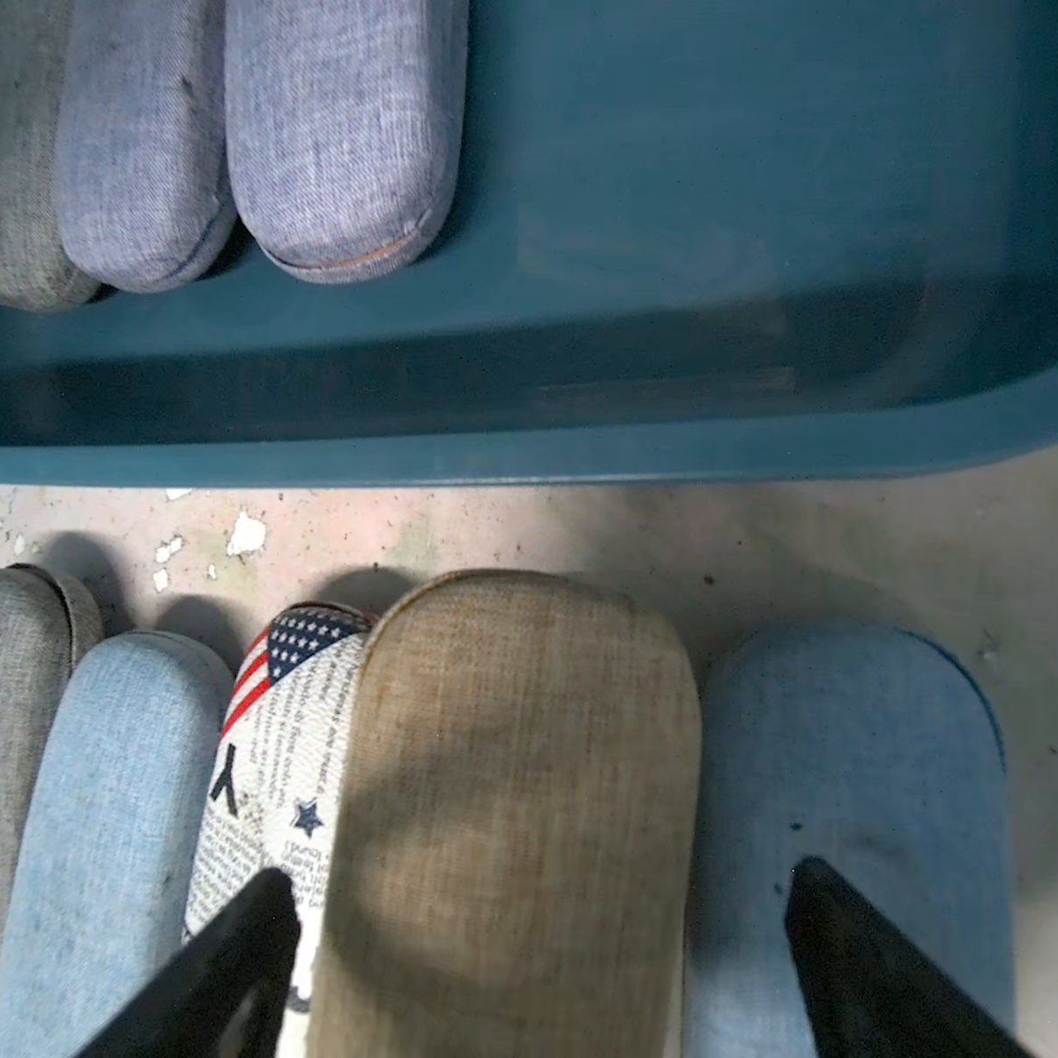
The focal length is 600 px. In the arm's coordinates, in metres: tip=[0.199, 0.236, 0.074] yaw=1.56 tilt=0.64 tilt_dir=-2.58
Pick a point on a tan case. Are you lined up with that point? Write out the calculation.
Tan case: at (525, 733)
Where the gripper would land if it went straight down: (526, 883)
Error right in the picture ≈ 0.000 m
Error up in the picture ≈ 0.022 m
Picture right, in the arm's axes = (cos(yaw), sin(yaw)) = (cos(1.56), sin(1.56)) = (0.011, 1.000)
Picture up, in the arm's axes = (-sin(yaw), cos(yaw)) = (-1.000, 0.011)
Move = error right × picture right + error up × picture up = 0.000 × (0.011, 1.000) + 0.022 × (-1.000, 0.011) = (-0.022, 0.000) m
Target = tip + move = (0.199, 0.236) + (-0.022, 0.000) = (0.177, 0.236) m
Distance to move = √((-0.022)² + 0.000²) = 0.022 m
Lined up (within 0.02 m)? 0.022 ≥ 0.02, so no
